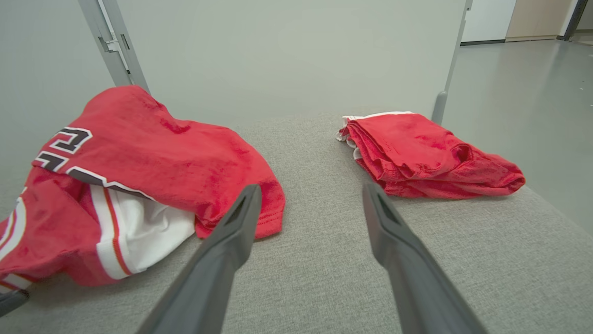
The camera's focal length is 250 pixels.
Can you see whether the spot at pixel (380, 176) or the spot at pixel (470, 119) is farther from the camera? It's the spot at pixel (470, 119).
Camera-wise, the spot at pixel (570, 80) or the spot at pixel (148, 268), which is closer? The spot at pixel (148, 268) is closest.
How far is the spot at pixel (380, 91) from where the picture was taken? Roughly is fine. The camera is 85 centimetres from the spot at pixel (380, 91).
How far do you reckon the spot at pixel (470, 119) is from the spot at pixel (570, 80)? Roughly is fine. The distance is about 138 centimetres.
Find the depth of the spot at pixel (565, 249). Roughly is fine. Around 21 centimetres.
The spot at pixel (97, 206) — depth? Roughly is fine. Somewhere near 20 centimetres.
